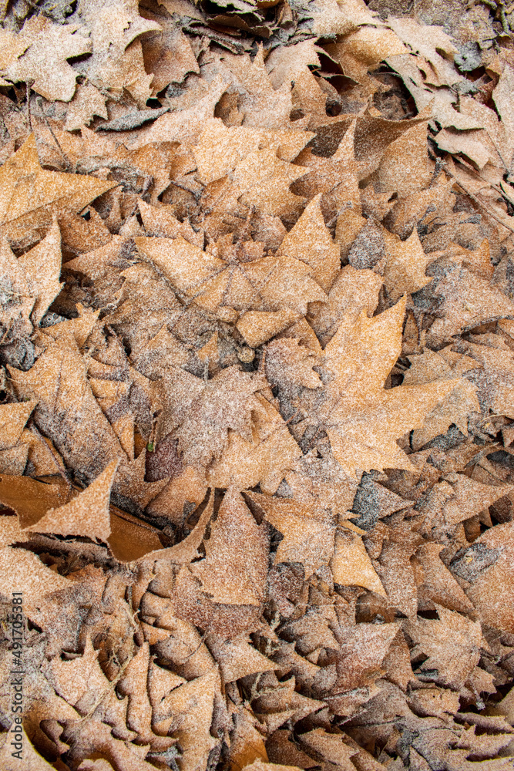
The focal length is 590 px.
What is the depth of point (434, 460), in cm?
56.4
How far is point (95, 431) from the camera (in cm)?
52.6
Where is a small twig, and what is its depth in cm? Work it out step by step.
Position in the image: (53, 135)
Endpoints: (36, 98), (70, 168)
Span in pixels = sqrt((70 - 36)**2 + (168 - 98)**2) = 78 px
True span ~ 8.2 cm
Distance from the camera = focal length * true span / span in pixels = 590 * 8.2 / 78 = 62.0 cm
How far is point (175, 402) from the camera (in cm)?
52.9
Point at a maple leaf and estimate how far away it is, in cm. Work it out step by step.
Position in the image: (239, 146)
Endpoints: (194, 153), (310, 135)
Span in pixels = sqrt((310 - 194)**2 + (153 - 135)**2) = 117 px
True span ~ 11.2 cm
Distance from the camera = focal length * true span / span in pixels = 590 * 11.2 / 117 = 56.5 cm
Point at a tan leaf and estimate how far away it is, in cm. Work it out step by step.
Position in the image: (234, 556)
Endpoints: (233, 604), (236, 493)
Span in pixels = sqrt((236 - 233)**2 + (604 - 493)**2) = 111 px
True span ~ 9.5 cm
Distance from the camera = focal length * true span / span in pixels = 590 * 9.5 / 111 = 50.5 cm
